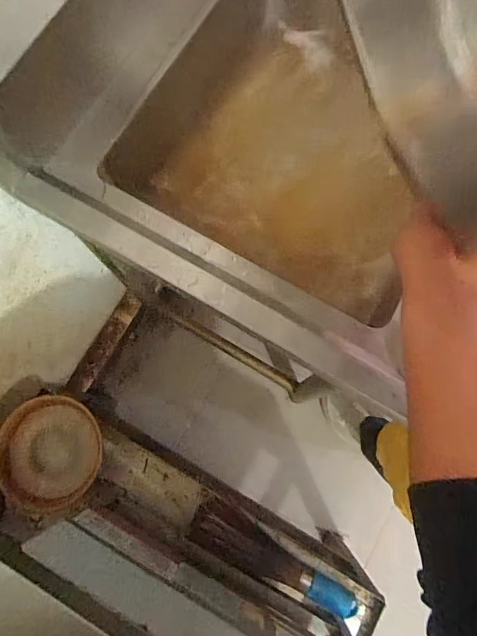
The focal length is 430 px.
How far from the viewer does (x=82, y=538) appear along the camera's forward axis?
55.5cm

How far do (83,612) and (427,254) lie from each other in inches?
18.33

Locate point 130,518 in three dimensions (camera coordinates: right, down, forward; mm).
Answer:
(-191, 352, 753)

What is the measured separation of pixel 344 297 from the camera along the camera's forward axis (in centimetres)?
66.9

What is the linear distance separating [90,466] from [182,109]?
2.183ft

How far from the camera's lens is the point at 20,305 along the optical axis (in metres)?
0.752

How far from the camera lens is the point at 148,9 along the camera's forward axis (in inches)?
25.67

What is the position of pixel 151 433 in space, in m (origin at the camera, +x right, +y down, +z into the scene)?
(-0.240, 0.317, 1.176)

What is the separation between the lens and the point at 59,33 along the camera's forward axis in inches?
19.41

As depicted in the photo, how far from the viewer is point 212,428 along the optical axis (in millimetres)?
1217

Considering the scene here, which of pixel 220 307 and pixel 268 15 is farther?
pixel 268 15

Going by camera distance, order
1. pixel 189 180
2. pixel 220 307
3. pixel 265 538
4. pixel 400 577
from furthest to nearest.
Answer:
pixel 400 577, pixel 265 538, pixel 189 180, pixel 220 307

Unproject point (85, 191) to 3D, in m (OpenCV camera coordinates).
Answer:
(-0.196, -0.163, 0.541)

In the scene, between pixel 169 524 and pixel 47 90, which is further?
pixel 169 524

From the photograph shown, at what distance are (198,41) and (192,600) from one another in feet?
2.725

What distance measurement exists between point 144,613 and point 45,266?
56.0cm

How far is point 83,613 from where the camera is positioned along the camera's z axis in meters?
0.418

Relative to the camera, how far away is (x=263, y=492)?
113.4cm

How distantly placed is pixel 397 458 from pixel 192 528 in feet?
1.205

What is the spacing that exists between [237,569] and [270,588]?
0.230 ft

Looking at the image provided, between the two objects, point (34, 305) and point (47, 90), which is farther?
point (34, 305)

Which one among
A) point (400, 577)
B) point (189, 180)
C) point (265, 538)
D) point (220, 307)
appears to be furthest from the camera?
point (400, 577)

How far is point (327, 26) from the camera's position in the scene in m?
0.741
